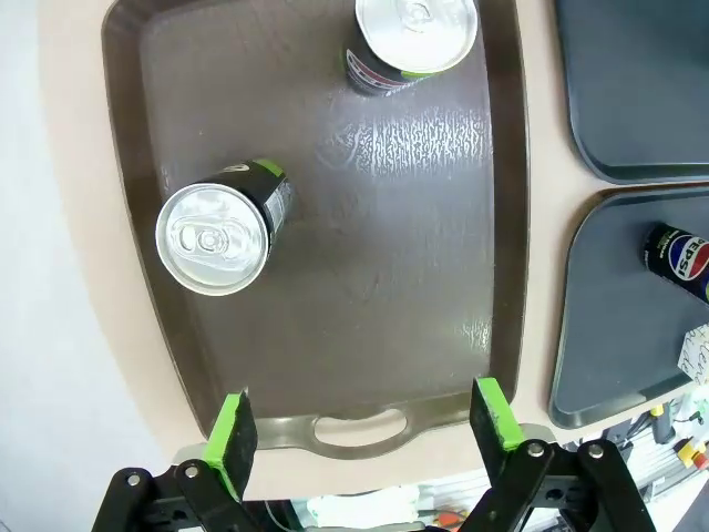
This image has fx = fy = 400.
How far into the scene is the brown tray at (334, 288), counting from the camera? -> 30.9 centimetres
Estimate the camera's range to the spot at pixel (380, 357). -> 33.9 centimetres
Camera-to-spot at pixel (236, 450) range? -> 11.0 centimetres
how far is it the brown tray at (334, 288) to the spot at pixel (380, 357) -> 7.6 centimetres
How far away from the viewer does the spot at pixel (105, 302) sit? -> 29.9 centimetres
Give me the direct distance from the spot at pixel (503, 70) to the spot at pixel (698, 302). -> 37.6 centimetres
